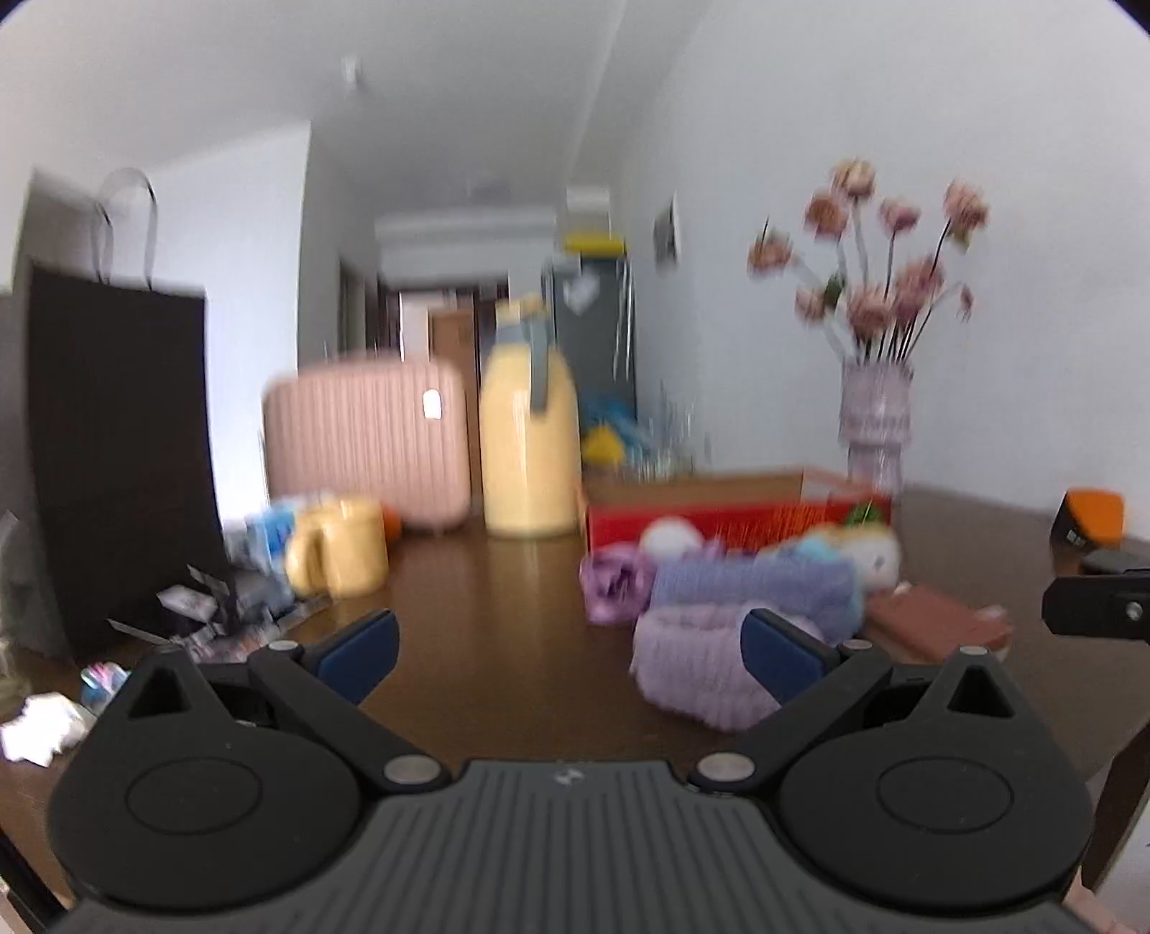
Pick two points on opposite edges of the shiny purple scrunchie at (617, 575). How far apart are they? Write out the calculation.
True span ≈ 6.2 cm
Opposite edges: (614, 545), (625, 622)
Span in pixels = √((625 - 614)² + (622 - 545)²) = 78 px
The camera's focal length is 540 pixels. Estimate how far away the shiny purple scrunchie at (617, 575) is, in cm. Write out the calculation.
Depth = focal length · true span / span in pixels = 540 · 6.2 / 78 = 42.9 cm
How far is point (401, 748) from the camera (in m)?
0.061
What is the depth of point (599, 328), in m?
3.346
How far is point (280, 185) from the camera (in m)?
2.465
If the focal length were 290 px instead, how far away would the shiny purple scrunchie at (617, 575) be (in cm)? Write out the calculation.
Depth = focal length · true span / span in pixels = 290 · 6.2 / 78 = 23.1 cm
